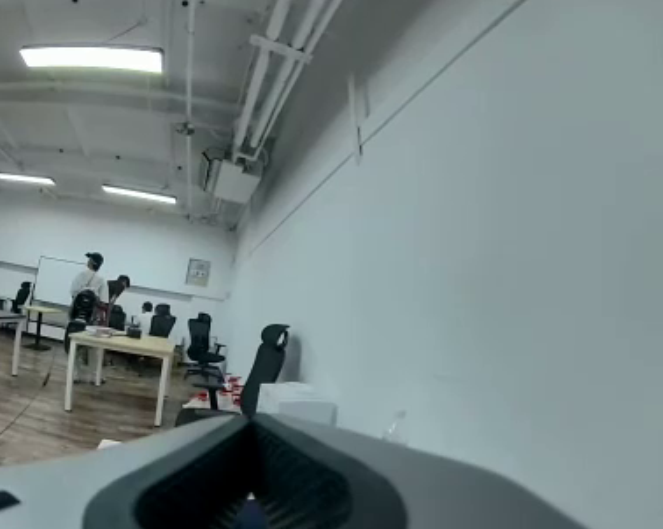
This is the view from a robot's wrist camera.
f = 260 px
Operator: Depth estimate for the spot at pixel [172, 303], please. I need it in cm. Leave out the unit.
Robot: 431
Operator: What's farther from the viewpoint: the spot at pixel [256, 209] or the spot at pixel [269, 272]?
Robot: spot at pixel [256, 209]
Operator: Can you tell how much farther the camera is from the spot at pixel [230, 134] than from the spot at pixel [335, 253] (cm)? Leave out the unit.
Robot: 130
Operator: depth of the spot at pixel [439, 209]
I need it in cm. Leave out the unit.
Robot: 91
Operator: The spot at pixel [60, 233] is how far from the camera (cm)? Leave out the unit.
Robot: 332
